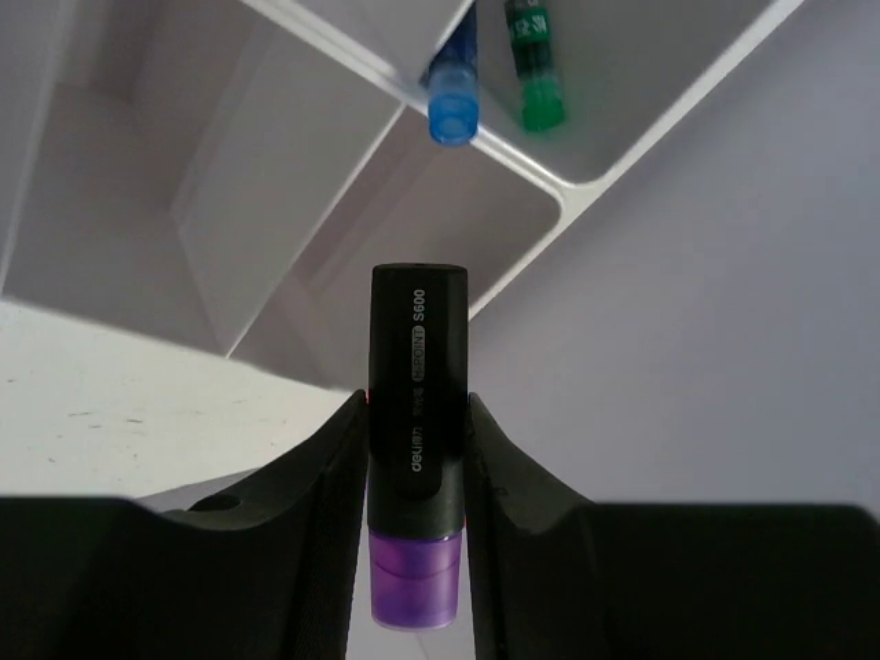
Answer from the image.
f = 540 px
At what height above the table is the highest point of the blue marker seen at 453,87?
About 12.2 centimetres
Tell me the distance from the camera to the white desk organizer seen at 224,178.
About 15.1 centimetres
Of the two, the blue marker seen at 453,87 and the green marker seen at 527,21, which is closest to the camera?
The blue marker
